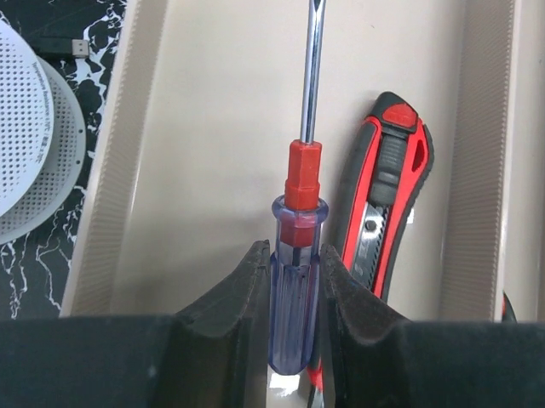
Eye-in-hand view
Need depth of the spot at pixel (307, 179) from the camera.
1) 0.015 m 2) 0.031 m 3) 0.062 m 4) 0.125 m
4) 0.125 m
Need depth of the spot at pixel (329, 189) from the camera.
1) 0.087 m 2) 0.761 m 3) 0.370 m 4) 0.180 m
4) 0.180 m
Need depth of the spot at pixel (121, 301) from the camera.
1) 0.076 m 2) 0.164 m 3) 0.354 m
2) 0.164 m
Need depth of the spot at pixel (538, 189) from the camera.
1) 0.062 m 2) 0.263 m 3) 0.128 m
2) 0.263 m
